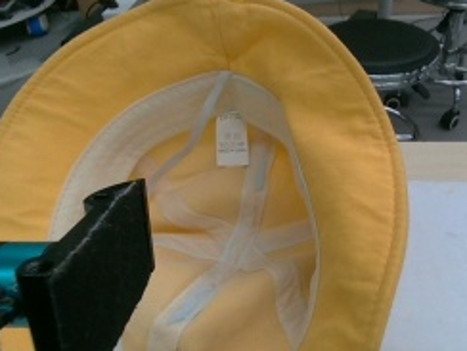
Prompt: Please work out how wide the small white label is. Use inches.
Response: 0.8

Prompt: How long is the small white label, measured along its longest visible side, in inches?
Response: 1.3

